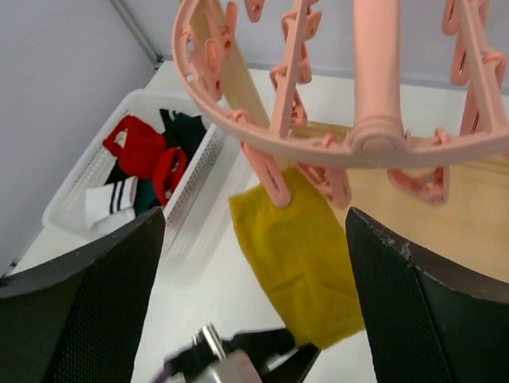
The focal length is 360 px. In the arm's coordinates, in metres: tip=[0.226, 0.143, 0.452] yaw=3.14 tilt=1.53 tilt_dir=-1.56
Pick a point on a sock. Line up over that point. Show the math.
Sock: pixel (304, 262)
Going straight down, the gripper lands at: (351, 370)
Offset right in the image ~ -0.002 m
Offset up in the image ~ 0.029 m
Image right, in the arm's axes = (cos(yaw), sin(yaw)) = (cos(3.14), sin(3.14)) = (-1.000, 0.002)
Image up, in the arm's axes = (-sin(yaw), cos(yaw)) = (-0.002, -1.000)
Move = offset right * image right + offset up * image up = -0.002 * (-1.000, 0.002) + 0.029 * (-0.002, -1.000) = (0.002, -0.029) m
Goal = tip + move = (0.226, 0.143) + (0.002, -0.029) = (0.228, 0.114) m
Length of the move = sqrt(0.002**2 + (-0.029)**2) = 0.029 m
Lined up to begin with (within 0.02 m)? 0.029 >= 0.02, so no
